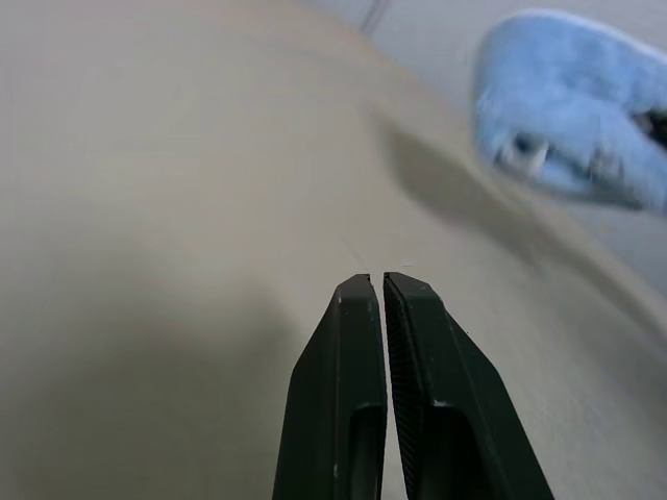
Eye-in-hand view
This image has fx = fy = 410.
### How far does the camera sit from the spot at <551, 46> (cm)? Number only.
26

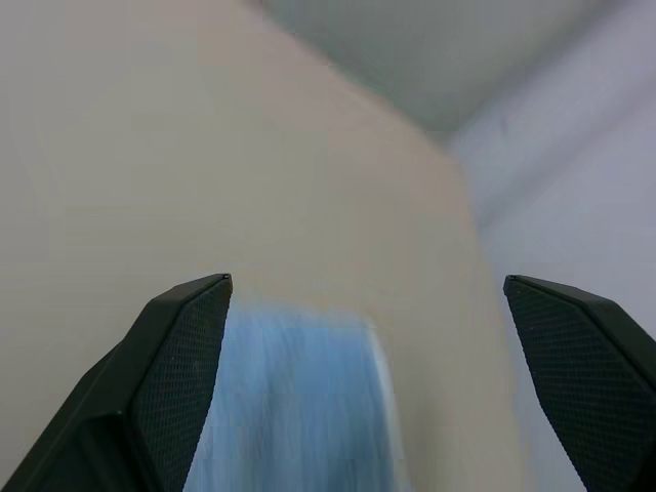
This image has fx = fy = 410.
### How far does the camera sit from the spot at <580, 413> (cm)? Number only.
7

